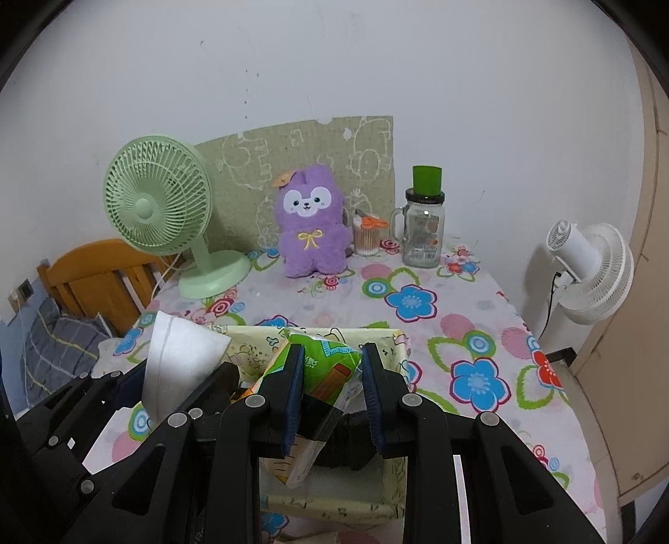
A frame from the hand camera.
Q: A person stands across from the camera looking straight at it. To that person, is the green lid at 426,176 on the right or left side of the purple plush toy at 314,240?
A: left
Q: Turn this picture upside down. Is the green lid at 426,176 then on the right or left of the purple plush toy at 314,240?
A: left
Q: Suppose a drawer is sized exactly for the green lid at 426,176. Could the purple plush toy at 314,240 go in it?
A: no
